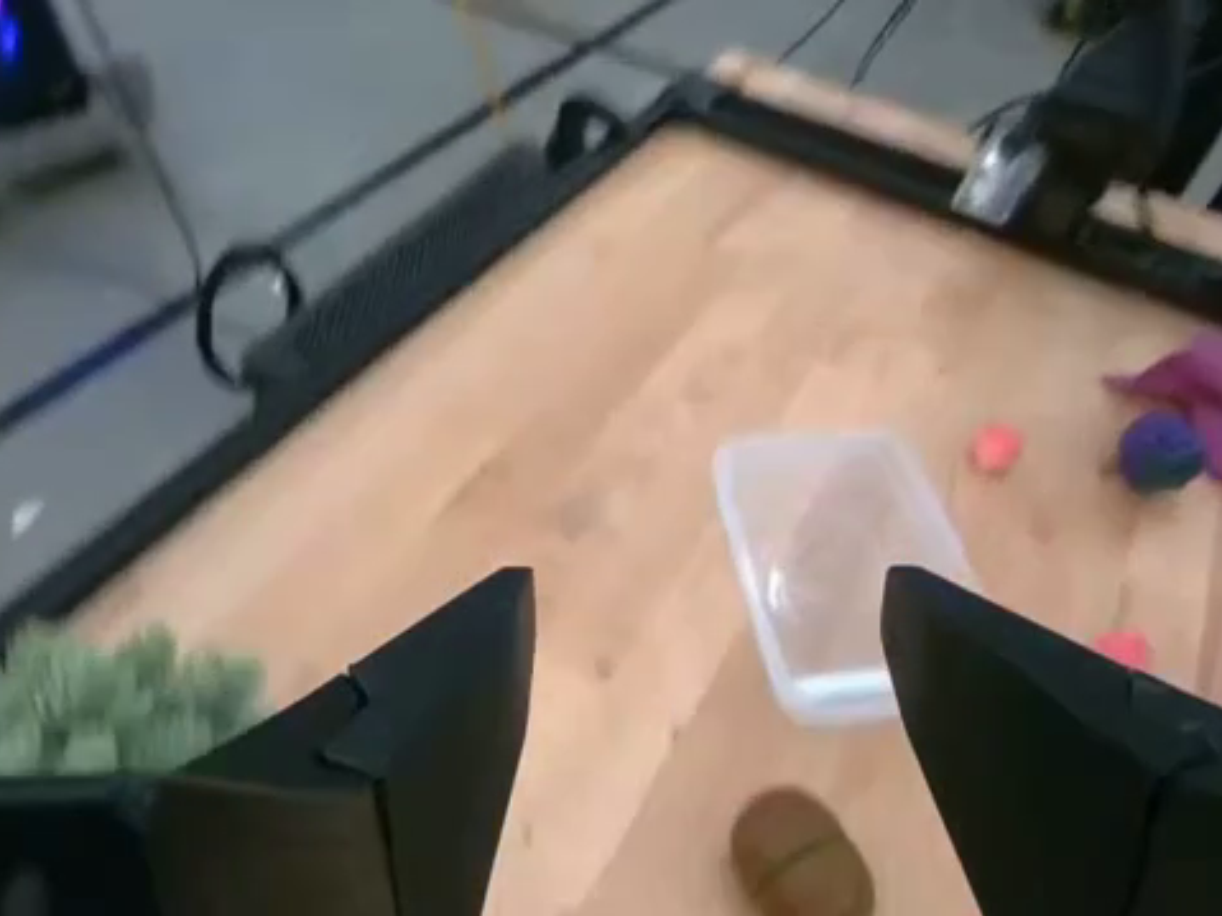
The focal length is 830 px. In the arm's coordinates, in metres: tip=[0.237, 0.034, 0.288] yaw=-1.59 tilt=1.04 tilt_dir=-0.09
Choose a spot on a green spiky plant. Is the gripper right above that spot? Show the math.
Green spiky plant: pixel (82, 710)
Where the gripper would land: below the image
Gap right in the image ≈ -0.179 m
Gap up in the image ≈ 0.058 m
Image right, in the arm's axes = (cos(yaw), sin(yaw)) = (cos(-1.59), sin(-1.59)) = (-0.019, -1.000)
Image up, in the arm's axes = (-sin(yaw), cos(yaw)) = (1.000, -0.019)
Move = gap right * image right + gap up * image up = -0.179 * (-0.019, -1.000) + 0.058 * (1.000, -0.019) = (0.061, 0.178) m
Goal = tip + move = (0.237, 0.034) + (0.061, 0.178) = (0.298, 0.212) m
Length of the move = sqrt(0.061^2 + 0.178^2) = 0.188 m
Lined up (within 0.02 m)? 0.188 >= 0.02, so no
